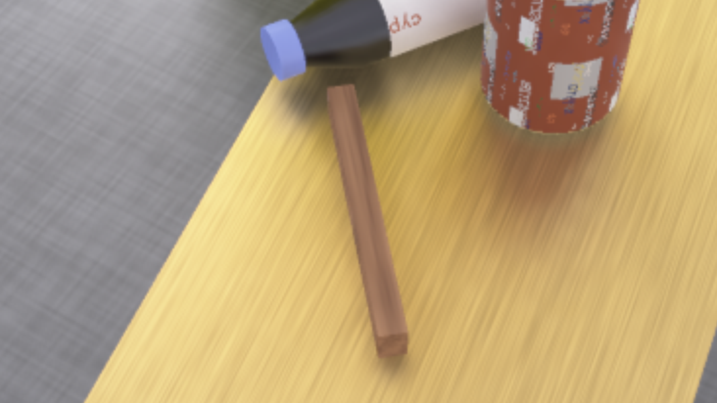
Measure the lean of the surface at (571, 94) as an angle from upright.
around 0°

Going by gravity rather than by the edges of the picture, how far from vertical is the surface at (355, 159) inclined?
around 90°

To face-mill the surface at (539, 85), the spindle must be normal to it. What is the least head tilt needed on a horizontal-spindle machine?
around 0°

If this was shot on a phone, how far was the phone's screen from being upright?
around 55°

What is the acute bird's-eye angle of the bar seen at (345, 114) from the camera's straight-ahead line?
around 9°

